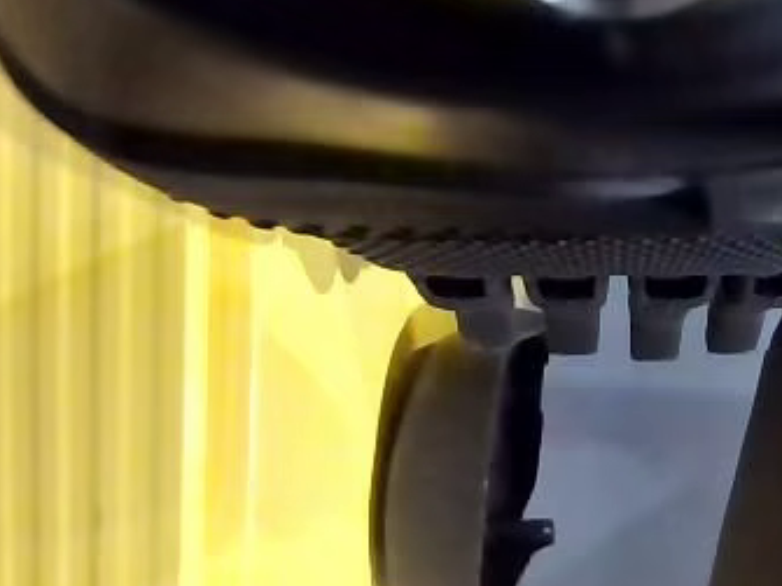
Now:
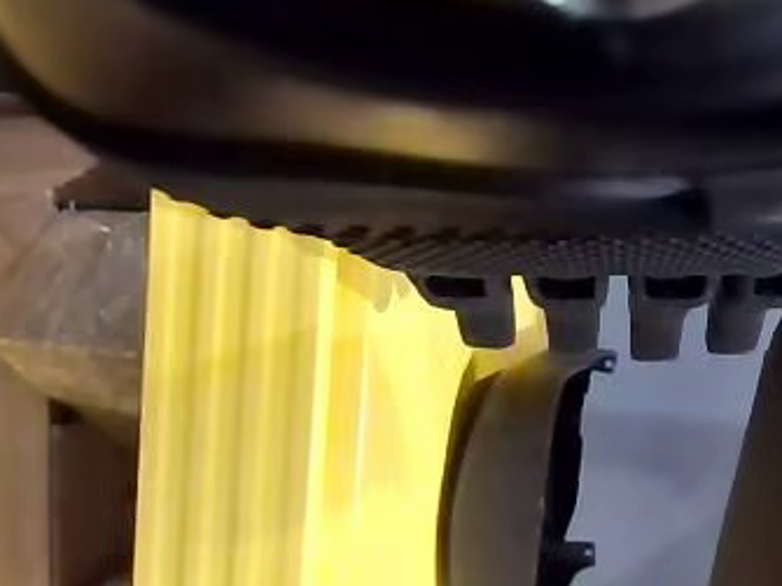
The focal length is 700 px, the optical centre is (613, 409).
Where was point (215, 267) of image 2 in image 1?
[53, 211]
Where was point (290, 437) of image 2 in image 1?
[160, 418]
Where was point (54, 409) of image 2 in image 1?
out of view
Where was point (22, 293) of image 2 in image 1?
out of view
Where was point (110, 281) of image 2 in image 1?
out of view
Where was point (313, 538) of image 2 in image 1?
[197, 536]
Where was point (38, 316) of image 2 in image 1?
out of view
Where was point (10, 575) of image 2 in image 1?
out of view
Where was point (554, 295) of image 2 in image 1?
on the gripper
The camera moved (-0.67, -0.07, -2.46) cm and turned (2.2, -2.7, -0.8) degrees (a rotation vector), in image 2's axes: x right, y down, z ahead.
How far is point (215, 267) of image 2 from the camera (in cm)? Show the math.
Same point in image 1: (53, 211)
Lens distortion: small
Without the rotation = (53, 211) rotated by (-2.2, 2.7, 0.8) degrees = (113, 239)
Parallax in x = 113 - 215 = -102 px
Pixels from centre = 113 - 613 = -500 px
Depth = (focal length · move right - pixels from centre · move ahead) / parallax = (700 · (-0.67) - (-500) · (-2.46)) / (-102) = (-469 - 1230) / (-102) = -1699 / (-102) = 16.7 cm
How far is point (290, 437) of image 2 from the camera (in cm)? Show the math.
Same point in image 1: (160, 418)
Lens distortion: small
Without the rotation = (160, 418) rotated by (-2.2, 2.7, 0.8) degrees = (205, 438)
Parallax in x = 205 - 290 = -85 px
Pixels from centre = 205 - 613 = -408 px
Depth = (focal length · move right - pixels from centre · move ahead) / parallax = (700 · (-0.67) - (-408) · (-2.46)) / (-85) = (-469 - 1003.68) / (-85) = -1472.68 / (-85) = 17.3 cm
